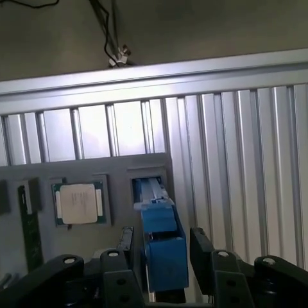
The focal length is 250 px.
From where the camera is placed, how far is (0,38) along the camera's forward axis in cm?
105.6

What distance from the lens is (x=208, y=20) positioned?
3.528ft

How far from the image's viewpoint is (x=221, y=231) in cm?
28.7

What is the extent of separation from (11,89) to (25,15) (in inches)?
40.47

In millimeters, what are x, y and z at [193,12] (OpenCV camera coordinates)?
(169, -597, 1072)

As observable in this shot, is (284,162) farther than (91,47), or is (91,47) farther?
(91,47)

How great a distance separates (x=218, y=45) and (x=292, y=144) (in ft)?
3.019

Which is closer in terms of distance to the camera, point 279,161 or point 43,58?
point 279,161

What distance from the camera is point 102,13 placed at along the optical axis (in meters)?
1.065

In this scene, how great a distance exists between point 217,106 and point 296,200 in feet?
0.454

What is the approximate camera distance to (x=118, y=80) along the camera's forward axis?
275 millimetres

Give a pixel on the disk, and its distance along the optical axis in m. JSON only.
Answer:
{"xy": [160, 222], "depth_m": 0.122}

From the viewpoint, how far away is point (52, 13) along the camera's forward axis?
41.87 inches

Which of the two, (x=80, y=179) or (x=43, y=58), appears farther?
(x=43, y=58)

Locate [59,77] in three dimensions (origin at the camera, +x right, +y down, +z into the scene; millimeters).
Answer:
(-103, -84, 271)

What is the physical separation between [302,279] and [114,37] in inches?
44.95

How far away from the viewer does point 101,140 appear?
0.278 meters

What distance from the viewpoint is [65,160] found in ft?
0.896
